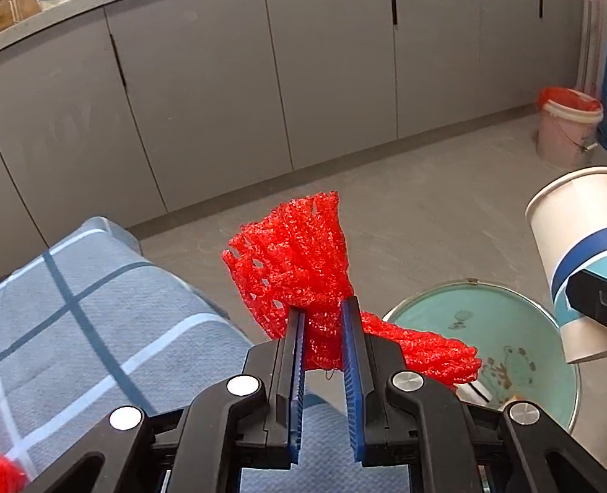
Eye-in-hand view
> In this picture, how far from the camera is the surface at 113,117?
90.0 centimeters
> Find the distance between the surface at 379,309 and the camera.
87.4 centimeters
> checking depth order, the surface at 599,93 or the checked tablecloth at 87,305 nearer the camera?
the checked tablecloth at 87,305
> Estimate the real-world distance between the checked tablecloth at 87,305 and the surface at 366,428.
30.6 centimeters
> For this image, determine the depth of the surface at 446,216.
107.8 centimeters
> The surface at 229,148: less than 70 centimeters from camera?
no
